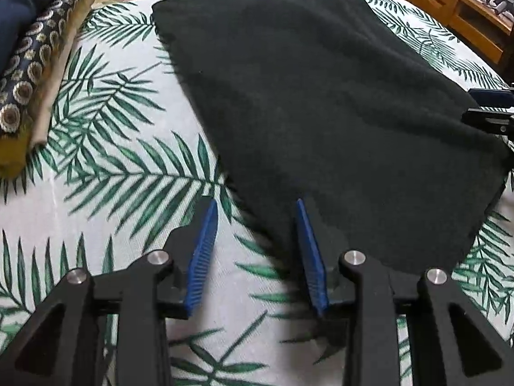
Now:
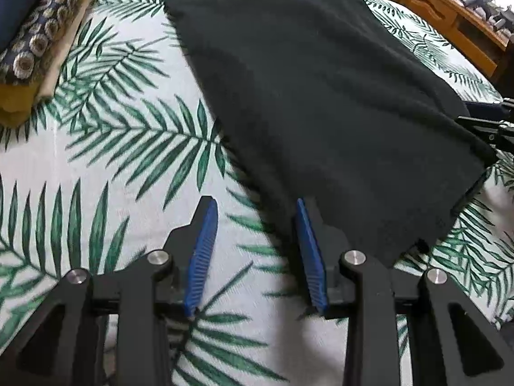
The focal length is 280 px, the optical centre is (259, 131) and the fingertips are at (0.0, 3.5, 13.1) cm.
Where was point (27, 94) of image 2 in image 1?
[18, 146]
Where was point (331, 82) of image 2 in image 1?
[336, 100]
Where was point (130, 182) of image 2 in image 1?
[134, 235]
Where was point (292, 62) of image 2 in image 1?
[294, 82]
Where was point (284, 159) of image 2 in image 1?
[289, 189]
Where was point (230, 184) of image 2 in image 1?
[238, 230]
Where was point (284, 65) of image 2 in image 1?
[286, 86]
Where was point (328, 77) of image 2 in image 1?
[333, 94]
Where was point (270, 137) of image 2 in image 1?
[276, 169]
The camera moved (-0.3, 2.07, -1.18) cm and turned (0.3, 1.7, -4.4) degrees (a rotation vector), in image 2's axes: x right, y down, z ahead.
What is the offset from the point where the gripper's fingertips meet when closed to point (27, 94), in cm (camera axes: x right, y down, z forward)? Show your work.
In image 1: (18, 146)
Lens distortion: too large to triangulate
Depth ≈ 12.6 cm
Right of the camera ≈ -14.1 cm
Down from the camera ≈ -2.3 cm
Offset = (right, down, depth) − fingertips = (-14.1, -2.3, 12.6) − (0.0, 3.5, 13.1) = (-14.1, -5.8, -0.5) cm
Between the fingers? no
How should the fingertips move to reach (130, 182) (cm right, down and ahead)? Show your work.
In image 1: (134, 235)
Lens distortion: too large to triangulate
Depth ≈ 13.0 cm
Right of the camera ≈ -6.6 cm
Down from the camera ≈ 2.6 cm
Offset = (right, down, depth) − fingertips = (-6.6, 2.6, 13.0) − (0.0, 3.5, 13.1) = (-6.6, -0.9, -0.1) cm
Between the fingers? no
